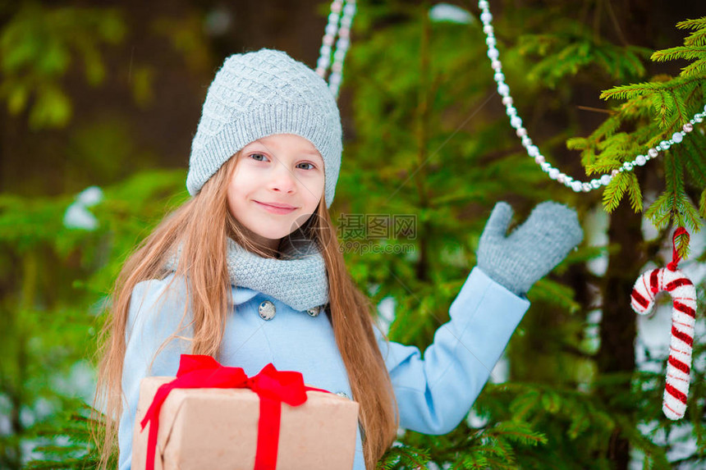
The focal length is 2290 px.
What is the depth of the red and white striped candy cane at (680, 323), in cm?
261.5
